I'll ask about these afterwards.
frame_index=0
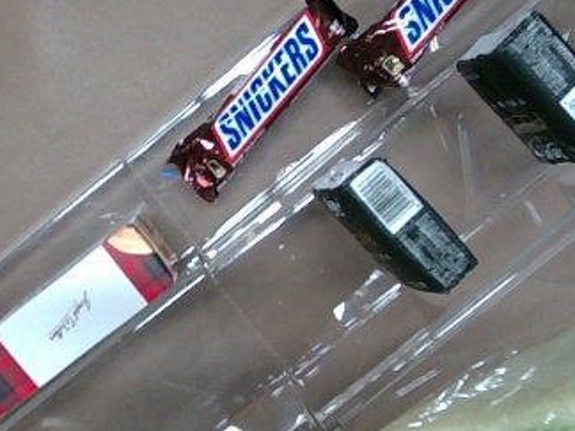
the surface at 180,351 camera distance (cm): 46
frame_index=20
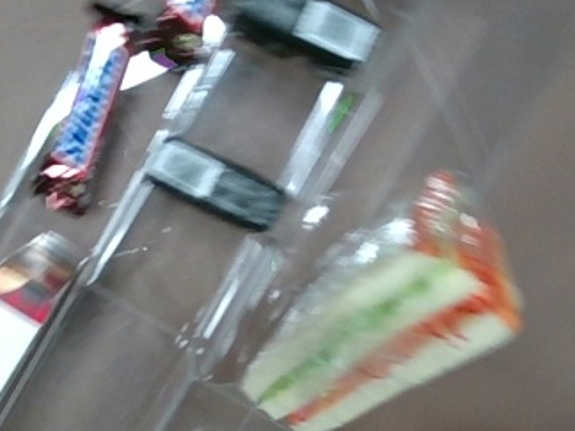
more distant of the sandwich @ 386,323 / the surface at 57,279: surface at 57,279
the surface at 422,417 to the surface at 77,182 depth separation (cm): 9
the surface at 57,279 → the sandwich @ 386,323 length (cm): 22
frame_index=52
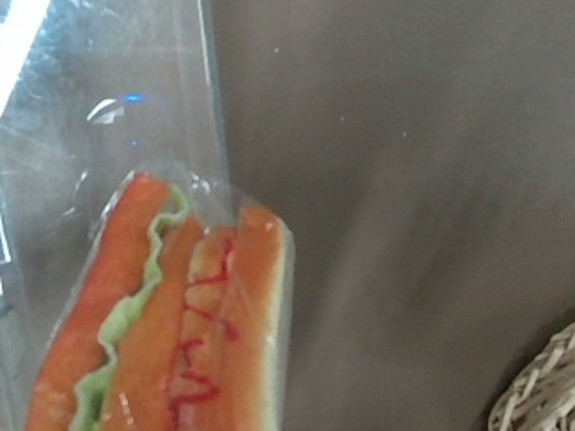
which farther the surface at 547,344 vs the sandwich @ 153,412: surface at 547,344
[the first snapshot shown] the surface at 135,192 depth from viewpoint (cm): 45
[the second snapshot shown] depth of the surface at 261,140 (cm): 50
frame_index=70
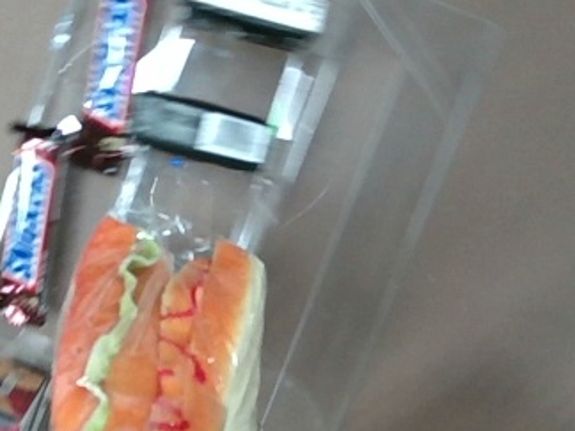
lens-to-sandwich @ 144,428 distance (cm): 12
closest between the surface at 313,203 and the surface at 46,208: surface at 46,208
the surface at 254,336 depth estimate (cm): 15
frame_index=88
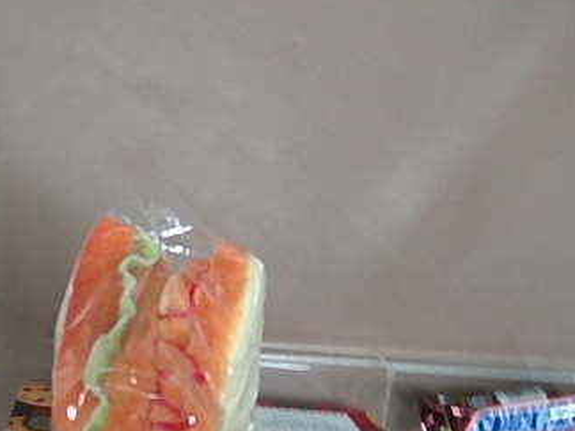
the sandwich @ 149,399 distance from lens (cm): 12
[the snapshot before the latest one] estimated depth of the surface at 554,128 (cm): 52
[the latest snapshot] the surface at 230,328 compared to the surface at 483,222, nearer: surface at 230,328
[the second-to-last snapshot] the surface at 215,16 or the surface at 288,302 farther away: surface at 288,302
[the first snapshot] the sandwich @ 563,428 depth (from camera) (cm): 26
